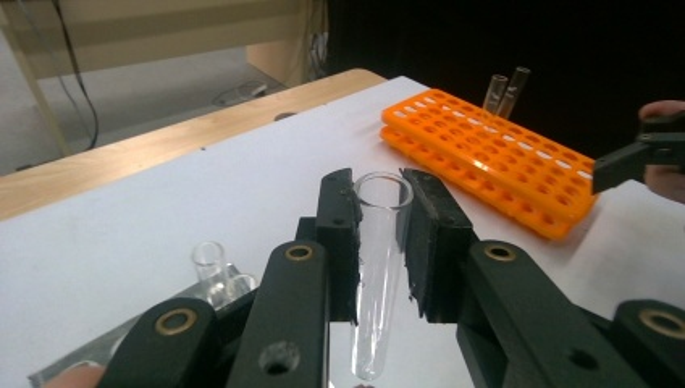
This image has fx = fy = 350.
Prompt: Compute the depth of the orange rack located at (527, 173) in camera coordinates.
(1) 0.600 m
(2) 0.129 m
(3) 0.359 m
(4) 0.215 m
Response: 3

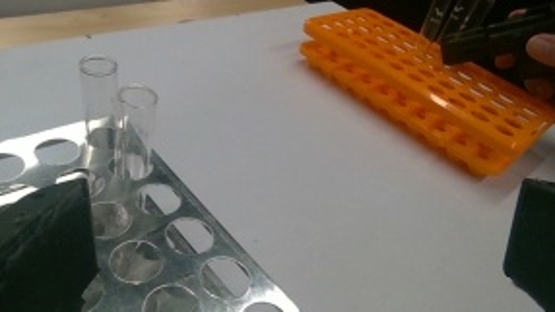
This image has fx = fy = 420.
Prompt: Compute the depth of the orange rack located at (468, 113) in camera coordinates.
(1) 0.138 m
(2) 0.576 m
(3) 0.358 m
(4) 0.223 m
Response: 3

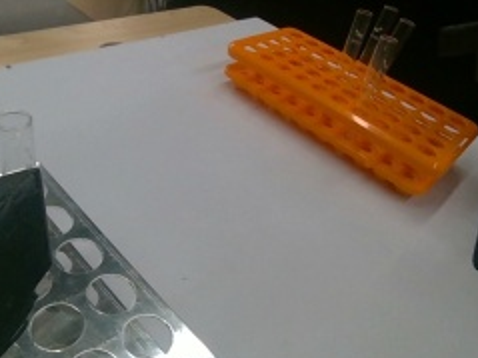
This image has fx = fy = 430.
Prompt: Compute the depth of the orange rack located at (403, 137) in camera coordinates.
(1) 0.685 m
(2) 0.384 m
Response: 2

